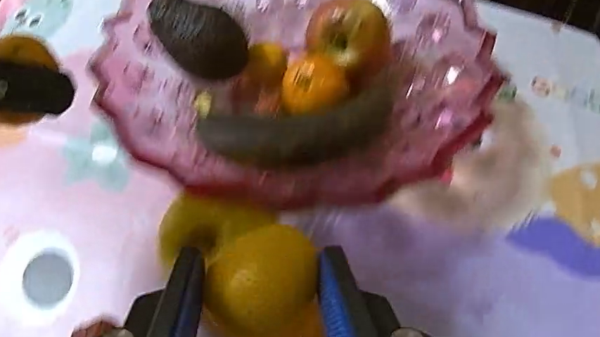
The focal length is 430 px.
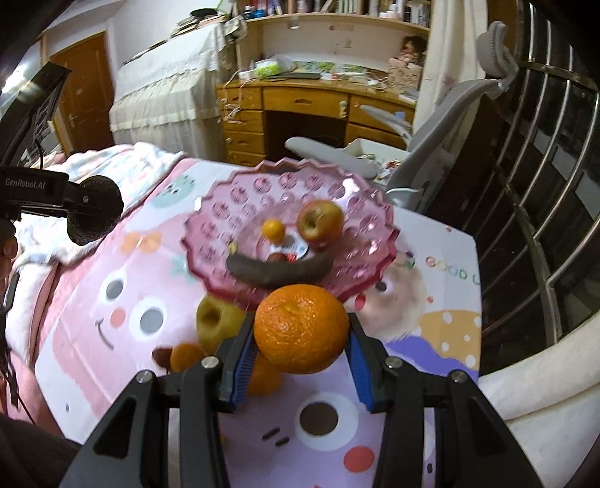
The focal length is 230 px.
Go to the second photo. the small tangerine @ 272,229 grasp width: 3.7 cm
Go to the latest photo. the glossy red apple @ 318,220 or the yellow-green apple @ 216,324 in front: the yellow-green apple
